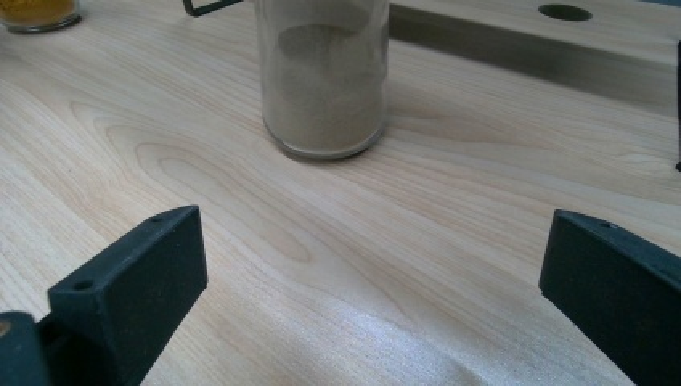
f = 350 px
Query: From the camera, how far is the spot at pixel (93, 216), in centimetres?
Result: 13.1 centimetres.
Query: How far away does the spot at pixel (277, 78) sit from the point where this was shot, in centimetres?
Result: 13.7 centimetres.
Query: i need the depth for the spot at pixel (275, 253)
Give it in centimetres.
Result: 11.9 centimetres.
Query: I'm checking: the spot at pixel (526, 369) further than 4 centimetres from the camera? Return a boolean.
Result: True
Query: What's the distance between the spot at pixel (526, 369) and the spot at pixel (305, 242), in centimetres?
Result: 7.5 centimetres.
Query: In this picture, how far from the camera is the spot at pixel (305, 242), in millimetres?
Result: 122 millimetres.
